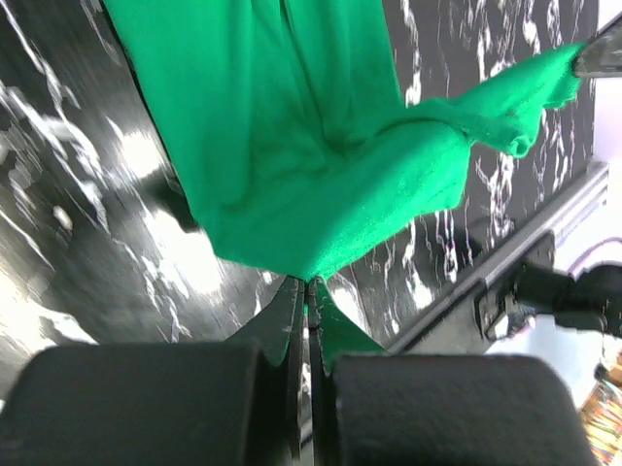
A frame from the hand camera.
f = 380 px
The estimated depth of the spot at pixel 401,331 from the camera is 42.6 cm.
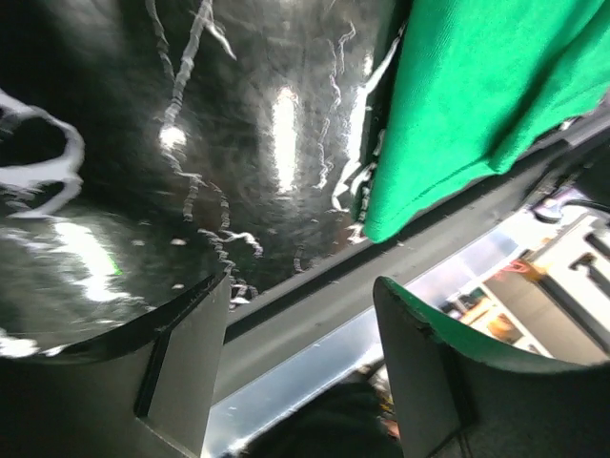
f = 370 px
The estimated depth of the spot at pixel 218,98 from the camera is 9.7 cm.
